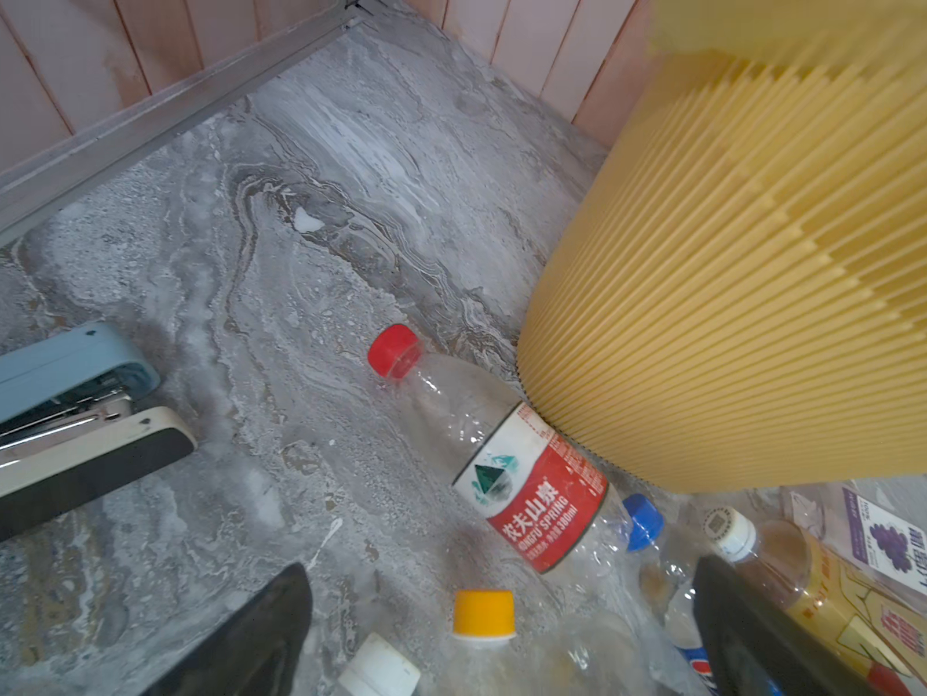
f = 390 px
Input: Are both of these false from the camera's view: 'the stapler is left of the gripper' and 'the gripper is right of the stapler'? Format: JSON
Output: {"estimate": "no"}
Input: Would the stapler mostly fit inside a crop of the image's left half? Format: JSON
Output: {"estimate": "yes"}
Input: In pixel coordinates where y counts downward from the top row, which of the yellow cap at (x=484, y=607) or the stapler has the larger y value? Format: JSON
Output: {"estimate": "the yellow cap"}
